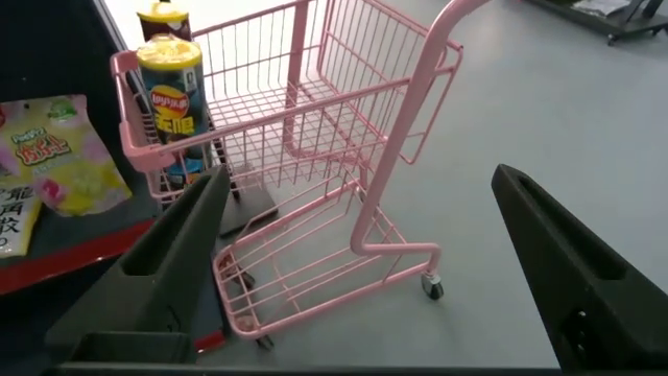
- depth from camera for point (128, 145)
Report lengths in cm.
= 41.5
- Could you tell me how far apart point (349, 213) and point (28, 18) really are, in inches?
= 37.7
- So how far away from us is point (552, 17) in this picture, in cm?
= 248.3
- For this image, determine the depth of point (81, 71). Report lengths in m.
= 0.663
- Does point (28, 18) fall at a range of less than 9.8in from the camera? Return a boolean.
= false
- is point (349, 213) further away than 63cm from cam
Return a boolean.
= true
